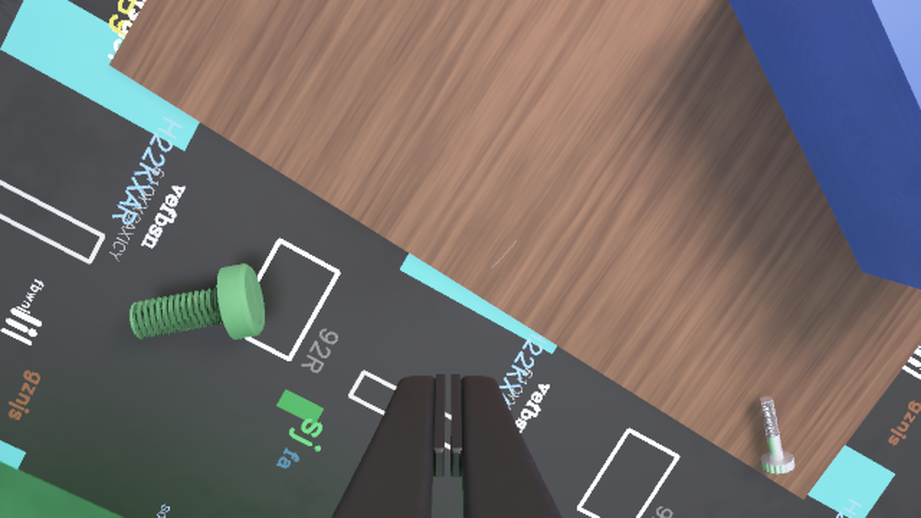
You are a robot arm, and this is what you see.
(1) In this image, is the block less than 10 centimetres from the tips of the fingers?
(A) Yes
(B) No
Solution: (B)
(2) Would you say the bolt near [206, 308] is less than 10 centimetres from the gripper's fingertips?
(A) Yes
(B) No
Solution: (B)
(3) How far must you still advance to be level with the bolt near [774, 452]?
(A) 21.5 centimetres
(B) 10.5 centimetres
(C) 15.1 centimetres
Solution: (C)
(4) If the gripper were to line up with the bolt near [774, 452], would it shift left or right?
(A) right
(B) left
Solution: (A)
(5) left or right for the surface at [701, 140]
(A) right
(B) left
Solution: (A)
